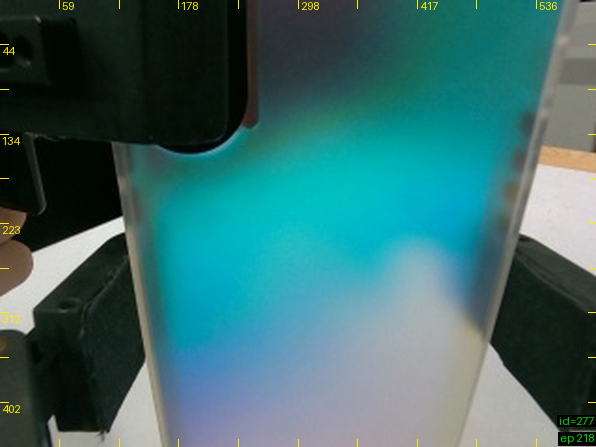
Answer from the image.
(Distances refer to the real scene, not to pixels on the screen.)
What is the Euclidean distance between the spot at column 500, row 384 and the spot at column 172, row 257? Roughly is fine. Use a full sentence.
A string stretched from the spot at column 500, row 384 to the spot at column 172, row 257 would measure 21 centimeters.
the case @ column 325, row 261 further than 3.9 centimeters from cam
yep
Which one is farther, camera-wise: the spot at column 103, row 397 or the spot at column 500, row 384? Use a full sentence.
Of the two, the spot at column 103, row 397 and the spot at column 500, row 384, the farther is the spot at column 500, row 384.
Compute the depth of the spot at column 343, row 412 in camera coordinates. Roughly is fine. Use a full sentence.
The camera sees the spot at column 343, row 412 at a depth of 8 centimeters.
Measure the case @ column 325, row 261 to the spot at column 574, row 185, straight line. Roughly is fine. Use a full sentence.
distance from the case @ column 325, row 261 to the spot at column 574, row 185 is roughly 39 centimeters
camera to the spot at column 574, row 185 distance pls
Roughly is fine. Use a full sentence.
From the lens, the spot at column 574, row 185 is about 37 centimeters away.
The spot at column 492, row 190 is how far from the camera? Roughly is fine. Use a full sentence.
The camera is separated from the spot at column 492, row 190 by 6 centimeters.
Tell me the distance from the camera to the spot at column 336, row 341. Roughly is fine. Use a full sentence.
From where the picture was taken, the spot at column 336, row 341 is about 8 centimeters away.
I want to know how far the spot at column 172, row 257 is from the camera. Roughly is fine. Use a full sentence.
The range from the camera to the spot at column 172, row 257 is 7 centimeters.
